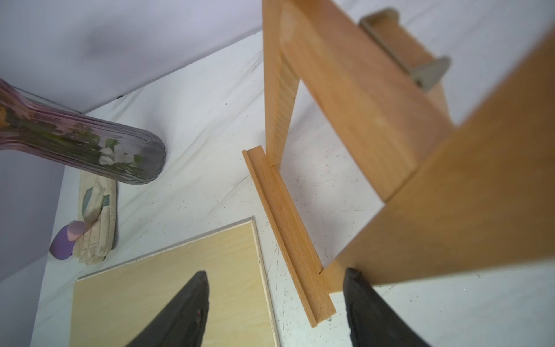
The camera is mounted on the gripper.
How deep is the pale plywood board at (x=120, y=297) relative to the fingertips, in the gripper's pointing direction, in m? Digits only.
0.160

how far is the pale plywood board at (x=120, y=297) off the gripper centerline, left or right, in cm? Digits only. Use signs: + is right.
-28.8

